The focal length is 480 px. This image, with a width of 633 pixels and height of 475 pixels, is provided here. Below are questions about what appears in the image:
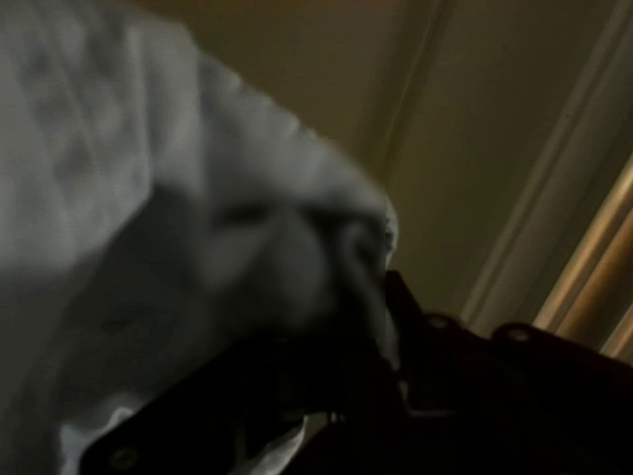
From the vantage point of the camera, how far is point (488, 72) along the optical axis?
0.394 metres

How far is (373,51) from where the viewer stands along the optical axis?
409 mm

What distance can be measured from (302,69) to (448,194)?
0.168 meters

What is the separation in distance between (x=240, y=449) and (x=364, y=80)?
36.4 centimetres

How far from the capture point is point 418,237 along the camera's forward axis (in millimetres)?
443

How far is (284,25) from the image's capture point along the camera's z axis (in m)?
0.427

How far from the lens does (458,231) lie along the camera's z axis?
1.424 feet

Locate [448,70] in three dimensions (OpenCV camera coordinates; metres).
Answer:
(0.105, -0.134, 0.399)

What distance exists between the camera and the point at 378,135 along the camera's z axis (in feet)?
1.393

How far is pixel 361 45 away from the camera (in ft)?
1.347

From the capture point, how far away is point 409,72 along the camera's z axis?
15.97 inches

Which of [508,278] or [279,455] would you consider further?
[508,278]

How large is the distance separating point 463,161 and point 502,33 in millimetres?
100

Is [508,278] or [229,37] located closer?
[508,278]

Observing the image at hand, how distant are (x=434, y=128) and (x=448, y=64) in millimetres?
51

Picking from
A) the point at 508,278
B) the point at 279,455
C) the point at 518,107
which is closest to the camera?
the point at 279,455

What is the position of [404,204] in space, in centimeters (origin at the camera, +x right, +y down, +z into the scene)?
(7.7, -3.0, 43.7)
